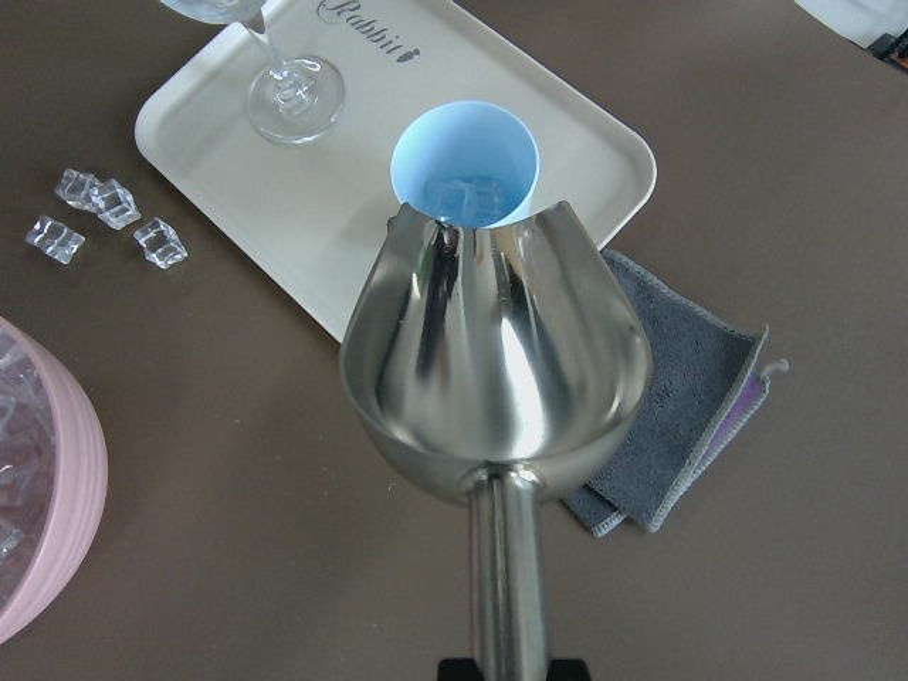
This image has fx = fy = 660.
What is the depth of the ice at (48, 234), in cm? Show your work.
Real size ≈ 3.1 cm
Edges: (34, 225), (74, 251)
Size in pixels = √((74 - 34)² + (251 - 225)²) = 48 px
Depth = focal length · real size / size in pixels = 660 · 3.1 / 48 = 42.6 cm
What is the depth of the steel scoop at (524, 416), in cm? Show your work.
Real size ≈ 6.9 cm
Edges: (404, 475), (651, 356)
Size in pixels = √((651 - 404)² + (475 - 356)²) = 274 px
Depth = focal length · real size / size in pixels = 660 · 6.9 / 274 = 16.6 cm
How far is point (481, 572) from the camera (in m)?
0.13
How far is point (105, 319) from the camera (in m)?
0.43
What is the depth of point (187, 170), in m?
0.45
